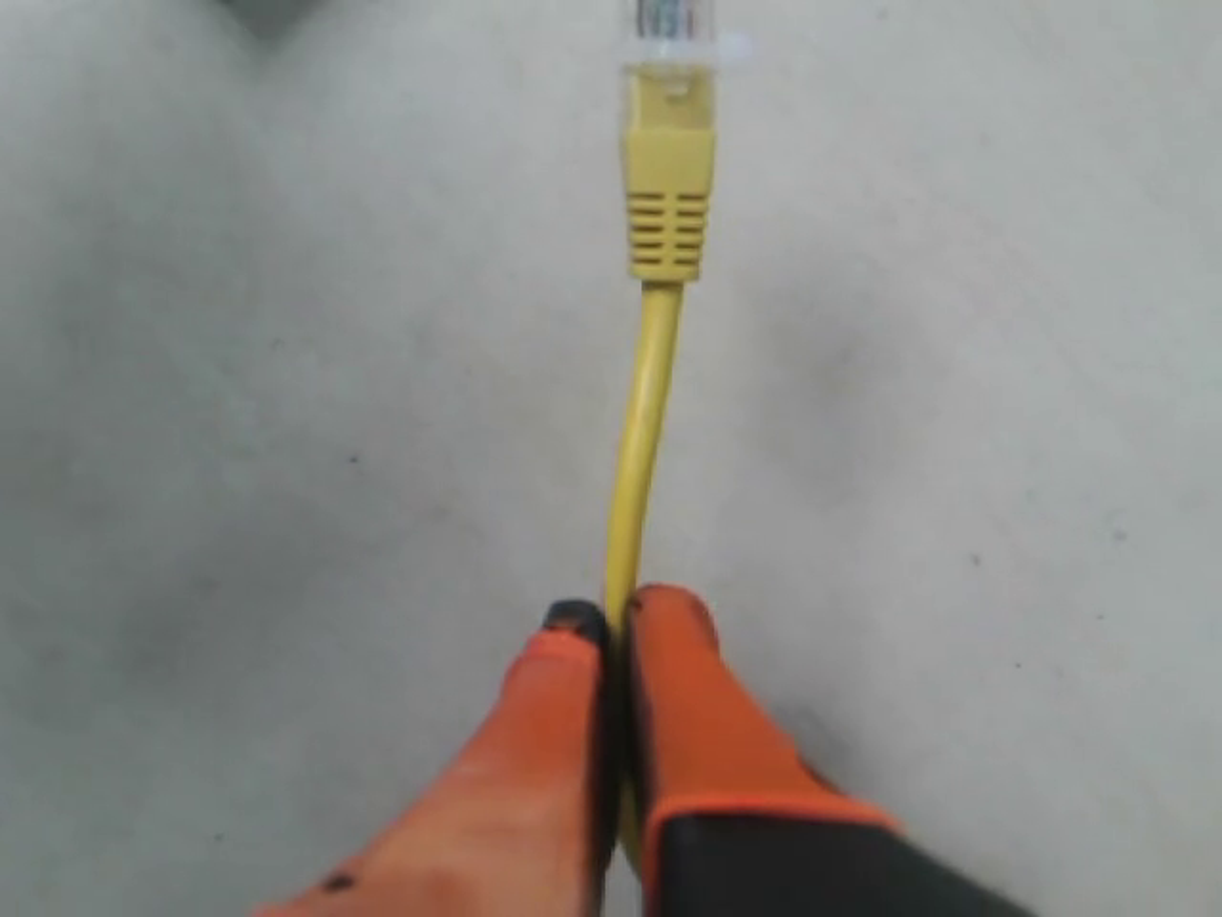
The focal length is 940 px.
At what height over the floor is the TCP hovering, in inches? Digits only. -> 1.7
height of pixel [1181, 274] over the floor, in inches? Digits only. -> 0.0
